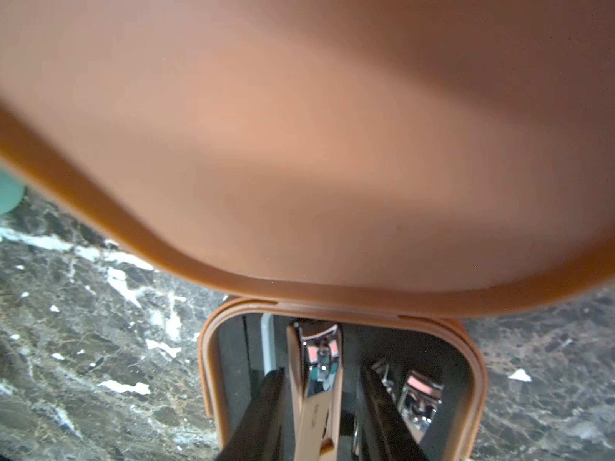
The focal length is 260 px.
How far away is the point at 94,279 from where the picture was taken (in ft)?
0.425

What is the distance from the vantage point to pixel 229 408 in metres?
0.129

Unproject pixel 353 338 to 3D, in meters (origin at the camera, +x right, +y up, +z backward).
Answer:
(0.020, -0.043, -0.109)

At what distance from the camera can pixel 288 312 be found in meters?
0.098

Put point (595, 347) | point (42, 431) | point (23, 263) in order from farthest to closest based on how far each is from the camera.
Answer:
point (42, 431), point (23, 263), point (595, 347)

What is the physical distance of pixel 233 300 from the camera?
0.107m

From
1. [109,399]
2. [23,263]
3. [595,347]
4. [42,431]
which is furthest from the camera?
[42,431]

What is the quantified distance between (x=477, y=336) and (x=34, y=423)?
0.285 m

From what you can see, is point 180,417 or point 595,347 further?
point 180,417

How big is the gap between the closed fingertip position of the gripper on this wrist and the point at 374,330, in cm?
3.0

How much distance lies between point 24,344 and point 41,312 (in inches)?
1.28

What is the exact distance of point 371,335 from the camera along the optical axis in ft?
0.351

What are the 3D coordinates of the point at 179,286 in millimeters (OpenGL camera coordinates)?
(-59, -24, -122)

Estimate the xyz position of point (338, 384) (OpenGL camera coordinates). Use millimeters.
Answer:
(13, -59, -105)

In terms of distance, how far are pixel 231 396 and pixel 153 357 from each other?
0.161 ft

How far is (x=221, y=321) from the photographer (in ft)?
0.359

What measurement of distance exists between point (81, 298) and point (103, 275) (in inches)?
0.88

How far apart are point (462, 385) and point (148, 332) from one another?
5.90 inches

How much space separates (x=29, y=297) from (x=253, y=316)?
128mm

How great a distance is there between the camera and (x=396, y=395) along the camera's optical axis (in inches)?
4.36

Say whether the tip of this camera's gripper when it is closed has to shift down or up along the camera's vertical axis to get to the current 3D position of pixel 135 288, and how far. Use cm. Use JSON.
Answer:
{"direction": "up", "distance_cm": 2.7}

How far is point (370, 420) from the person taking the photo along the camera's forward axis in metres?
0.072

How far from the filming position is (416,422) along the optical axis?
109 millimetres

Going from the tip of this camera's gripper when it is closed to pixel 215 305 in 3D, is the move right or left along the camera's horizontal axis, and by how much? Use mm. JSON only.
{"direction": "left", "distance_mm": 47}

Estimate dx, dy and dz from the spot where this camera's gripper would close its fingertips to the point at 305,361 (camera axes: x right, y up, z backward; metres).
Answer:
(-0.005, 0.006, -0.005)

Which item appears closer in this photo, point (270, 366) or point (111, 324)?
point (270, 366)

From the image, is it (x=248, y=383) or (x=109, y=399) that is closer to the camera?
(x=248, y=383)
